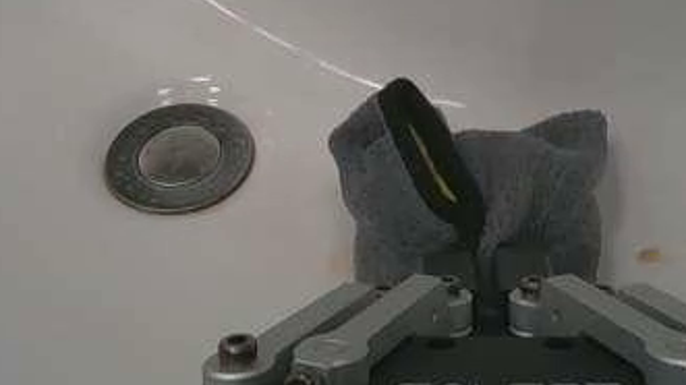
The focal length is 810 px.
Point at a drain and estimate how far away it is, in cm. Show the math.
Position in the image: (181, 158)
Edges: (106, 158), (253, 158)
Size in pixels = 253 - 106 = 147 px
Real size ≈ 6.1 cm
Depth = focal length · real size / size in pixels = 810 · 6.1 / 147 = 33.6 cm
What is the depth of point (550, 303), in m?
0.157
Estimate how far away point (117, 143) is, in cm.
33.7
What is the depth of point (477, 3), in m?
0.301
